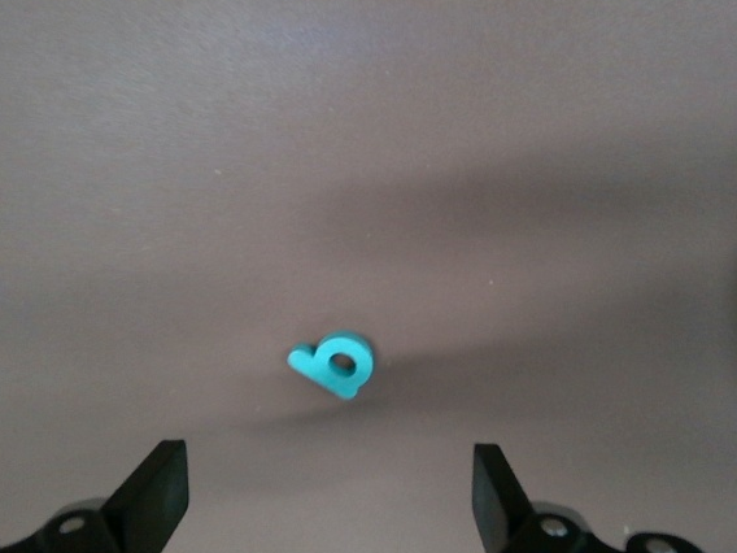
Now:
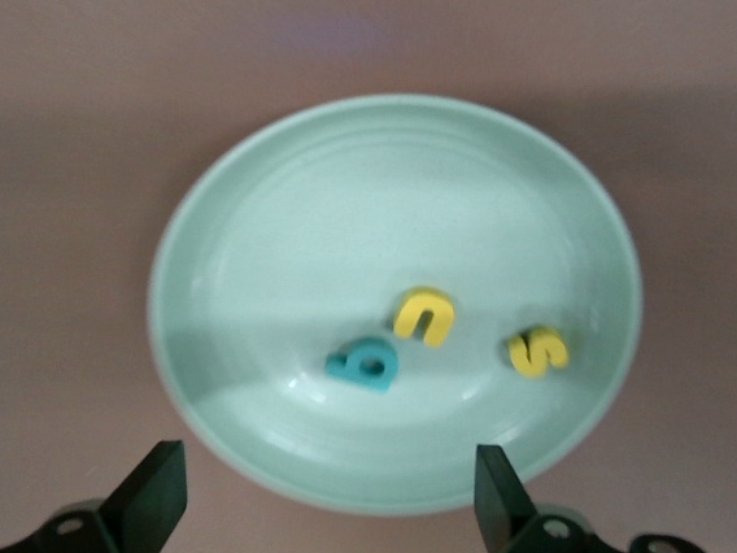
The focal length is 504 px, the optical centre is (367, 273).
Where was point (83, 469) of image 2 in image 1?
[625, 525]
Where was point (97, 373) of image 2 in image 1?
[677, 390]
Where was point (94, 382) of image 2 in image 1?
[669, 403]
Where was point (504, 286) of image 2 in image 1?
out of view
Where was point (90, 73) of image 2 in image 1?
out of view
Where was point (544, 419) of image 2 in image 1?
out of view
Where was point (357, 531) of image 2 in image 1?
out of view
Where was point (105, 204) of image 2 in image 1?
out of view
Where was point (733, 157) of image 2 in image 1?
out of view
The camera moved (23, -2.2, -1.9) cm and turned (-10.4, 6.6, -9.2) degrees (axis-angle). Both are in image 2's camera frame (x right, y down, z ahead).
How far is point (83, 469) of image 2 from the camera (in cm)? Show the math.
Same point in image 1: (625, 525)
Lens distortion: small
With the camera's turn undone = (625, 525) rotated by (10.4, -6.6, 9.2) degrees = (509, 440)
Parallax in x = 509 − 83 = 426 px
Pixels from centre = 509 − 367 = 142 px
Depth = (focal length × move right − pixels from centre × move ahead) / parallax = (504 × 23 − 142 × (-1.9)) / 426 = (11592 − (-269.8)) / 426 = 11861.8 / 426 = 27.8 cm
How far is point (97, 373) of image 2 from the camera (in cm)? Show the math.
Same point in image 1: (677, 390)
Lens distortion: small
With the camera's turn undone = (677, 390) rotated by (10.4, -6.6, 9.2) degrees = (581, 332)
Parallax in x = 581 − 97 = 484 px
Pixels from centre = 581 − 367 = 214 px
Depth = (focal length × move right − pixels from centre × move ahead) / parallax = (504 × 23 − 214 × (-1.9)) / 484 = (11592 − (-406.6)) / 484 = 11998.6 / 484 = 24.8 cm
